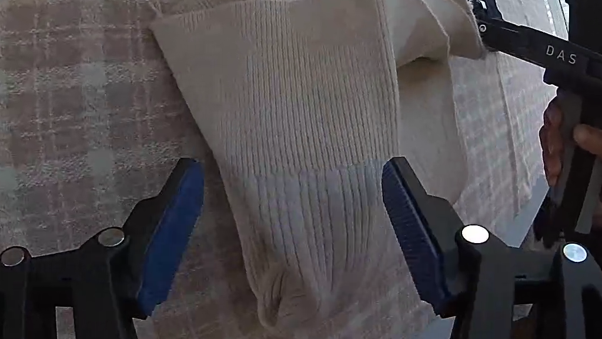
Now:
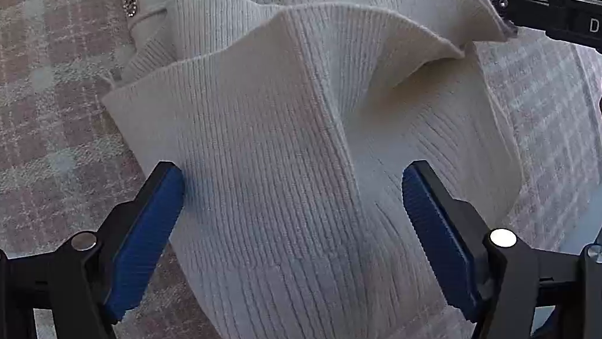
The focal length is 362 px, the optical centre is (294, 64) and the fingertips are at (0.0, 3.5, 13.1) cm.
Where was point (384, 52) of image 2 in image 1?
[411, 34]
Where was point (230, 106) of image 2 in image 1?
[299, 47]
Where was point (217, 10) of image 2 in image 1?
out of view
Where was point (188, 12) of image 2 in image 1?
out of view
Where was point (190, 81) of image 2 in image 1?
[266, 18]
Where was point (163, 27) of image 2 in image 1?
out of view
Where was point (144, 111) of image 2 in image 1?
[198, 42]
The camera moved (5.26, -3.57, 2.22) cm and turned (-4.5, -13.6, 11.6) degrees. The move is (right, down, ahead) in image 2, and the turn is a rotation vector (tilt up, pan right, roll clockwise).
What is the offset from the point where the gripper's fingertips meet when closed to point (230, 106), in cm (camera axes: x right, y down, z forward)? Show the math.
In image 1: (299, 47)
Lens distortion: small
Corrected for the turn = (299, 47) rotated by (4.5, 13.6, -11.6) degrees = (380, 8)
Shift in x = 380 - 230 = 150 px
Pixels from centre = 380 - 294 = 86 px
Depth = (focal length * move right - pixels from centre * move ahead) / shift = (362 * 5.26 - 86 * 2.22) / 150 = (1904.12 - 190.92) / 150 = 1713.2 / 150 = 11.4 cm
Right of the camera = (x - centre x) * depth / focal length = (230 - 294) * 11.4 / 362 = -2.0 cm
Down from the camera = (y - centre y) * depth / focal length = (106 - 64) * 11.4 / 362 = 1.3 cm
From the fingertips = (right, down, depth) - fingertips = (-2.0, 1.3, 11.4) - (0.0, 3.5, 13.1) = (-2.0, -2.2, -1.7) cm
Between the fingers? no
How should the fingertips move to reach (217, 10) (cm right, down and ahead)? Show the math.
In image 1: out of view, so can't triangulate
Depth ~ 14.9 cm
Right of the camera ~ -3.3 cm
Down from the camera ~ -2.3 cm
From the fingertips = (right, down, depth) - fingertips = (-3.3, -2.3, 14.9) - (0.0, 3.5, 13.1) = (-3.3, -5.8, 1.8) cm
Between the fingers? no
